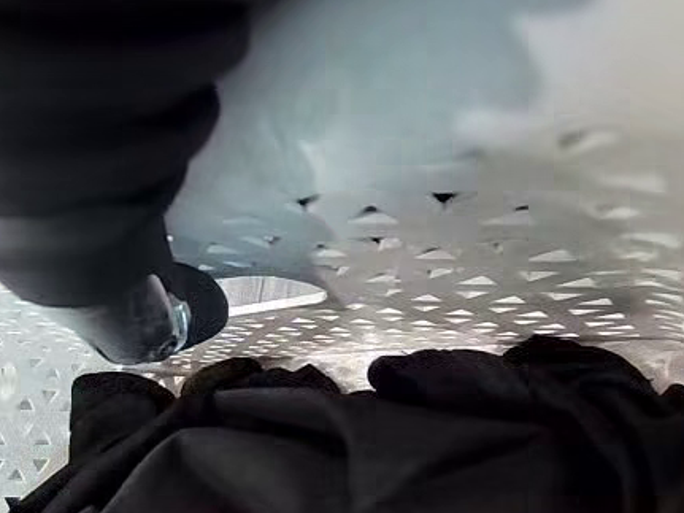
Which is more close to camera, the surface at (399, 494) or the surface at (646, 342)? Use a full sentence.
Between the surface at (399, 494) and the surface at (646, 342), the one that comes first in depth is the surface at (399, 494).
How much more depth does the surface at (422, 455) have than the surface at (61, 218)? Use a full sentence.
Behind the surface at (61, 218), at a greater camera distance, sits the surface at (422, 455), by 24 mm.
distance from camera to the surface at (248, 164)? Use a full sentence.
The estimated depth of the surface at (248, 164) from the camera is 71 mm.
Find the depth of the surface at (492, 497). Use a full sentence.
In camera coordinates, the surface at (492, 497) has a depth of 79 mm.
